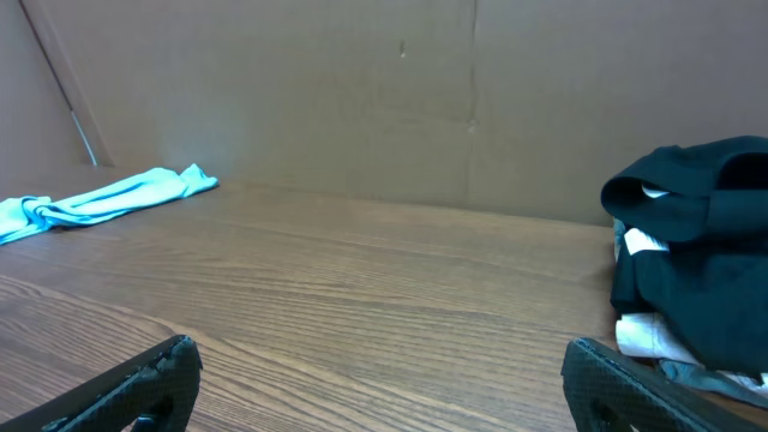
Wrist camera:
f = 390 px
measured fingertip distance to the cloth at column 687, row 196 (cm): 39.4
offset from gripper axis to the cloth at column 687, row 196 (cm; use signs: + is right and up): (28.5, -6.3)
